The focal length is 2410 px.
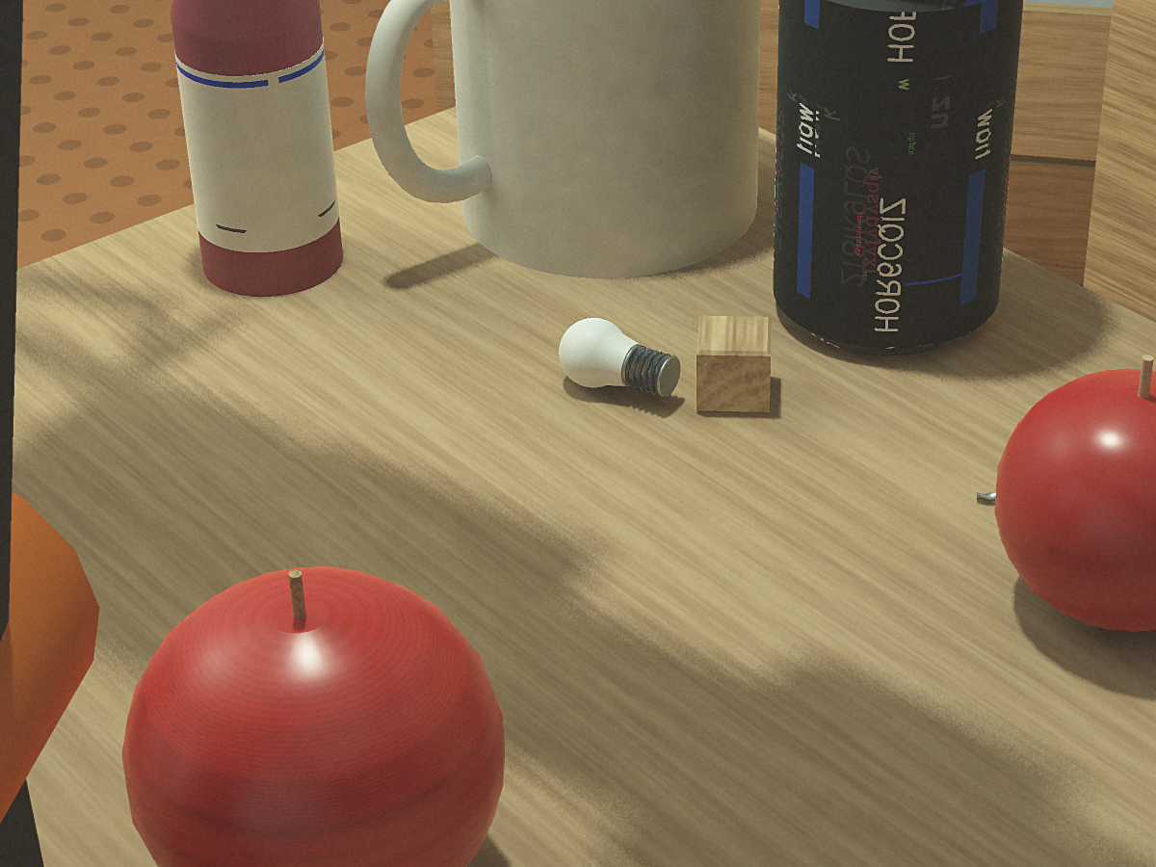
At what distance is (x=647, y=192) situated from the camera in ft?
2.298

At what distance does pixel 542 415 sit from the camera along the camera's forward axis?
65.4cm

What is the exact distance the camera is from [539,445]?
64.2cm

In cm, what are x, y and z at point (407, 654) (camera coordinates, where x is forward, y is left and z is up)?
(46.7, 3.3, -4.3)

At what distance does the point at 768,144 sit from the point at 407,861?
0.379 m

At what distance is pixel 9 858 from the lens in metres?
0.406

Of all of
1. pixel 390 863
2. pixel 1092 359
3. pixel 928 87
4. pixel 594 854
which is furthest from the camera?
pixel 1092 359

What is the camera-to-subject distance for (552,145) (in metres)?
0.694

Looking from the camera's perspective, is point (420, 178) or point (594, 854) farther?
point (420, 178)

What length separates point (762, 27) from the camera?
1599 mm

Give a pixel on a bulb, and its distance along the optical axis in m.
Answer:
[615, 359], 0.652 m

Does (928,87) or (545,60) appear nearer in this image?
(928,87)

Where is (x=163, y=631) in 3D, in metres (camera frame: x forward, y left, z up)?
(0.580, 0.100, -0.048)

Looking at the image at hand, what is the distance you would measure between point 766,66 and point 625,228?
36.78 inches

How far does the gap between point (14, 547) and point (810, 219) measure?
1.019 ft

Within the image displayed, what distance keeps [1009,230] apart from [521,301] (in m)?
1.258

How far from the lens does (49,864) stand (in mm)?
515

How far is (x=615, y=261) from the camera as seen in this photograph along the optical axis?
0.712 metres
